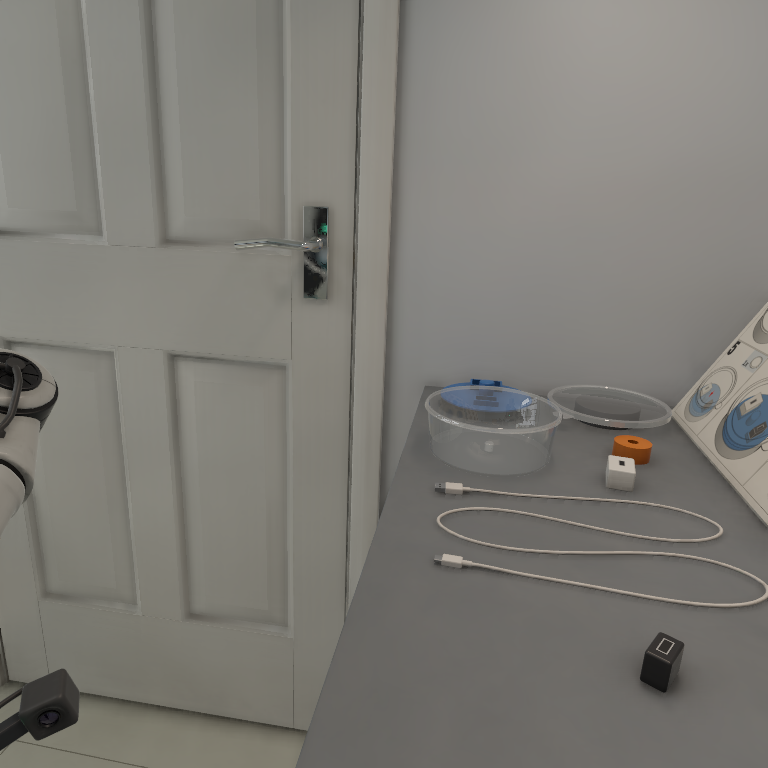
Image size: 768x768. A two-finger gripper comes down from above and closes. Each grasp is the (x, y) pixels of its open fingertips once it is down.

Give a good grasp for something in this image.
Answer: [[630, 654], [693, 686]]

